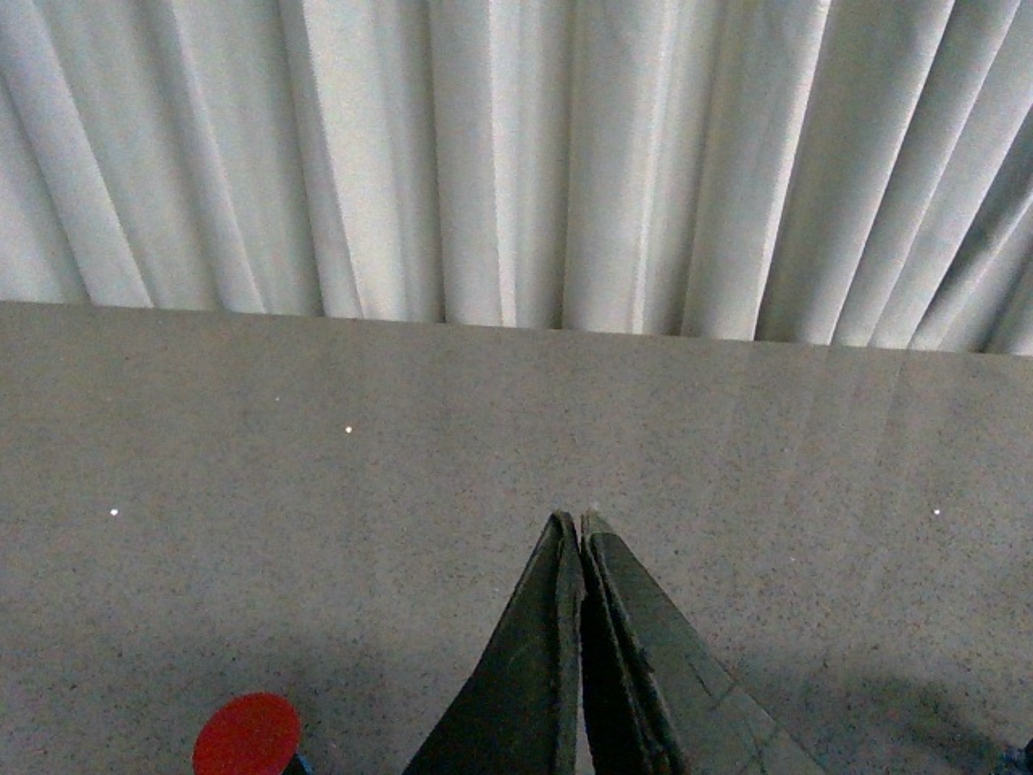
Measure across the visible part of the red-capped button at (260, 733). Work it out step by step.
Physical span ≈ 3.1 cm
Edges: (200, 733), (299, 733)
Span in pixels = 299 - 200 = 99 px
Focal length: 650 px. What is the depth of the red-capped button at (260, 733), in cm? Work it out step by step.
Distance from the camera = focal length * physical span / span in pixels = 650 * 3.1 / 99 = 20.4 cm
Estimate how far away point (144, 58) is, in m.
0.584
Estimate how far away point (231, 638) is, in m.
0.356
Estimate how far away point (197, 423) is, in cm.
53.8
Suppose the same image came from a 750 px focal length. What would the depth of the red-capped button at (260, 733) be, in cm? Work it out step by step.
Distance from the camera = focal length * physical span / span in pixels = 750 * 3.1 / 99 = 23.5 cm
